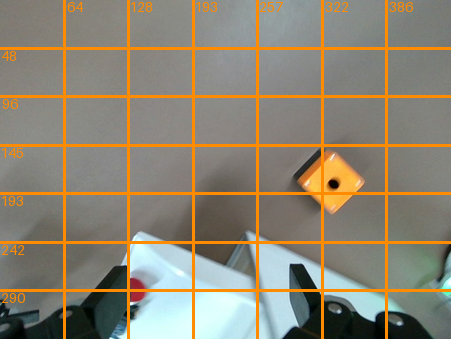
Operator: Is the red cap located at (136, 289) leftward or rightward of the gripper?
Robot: Left.
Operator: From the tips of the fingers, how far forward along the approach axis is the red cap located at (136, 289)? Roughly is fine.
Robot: About 184 mm.
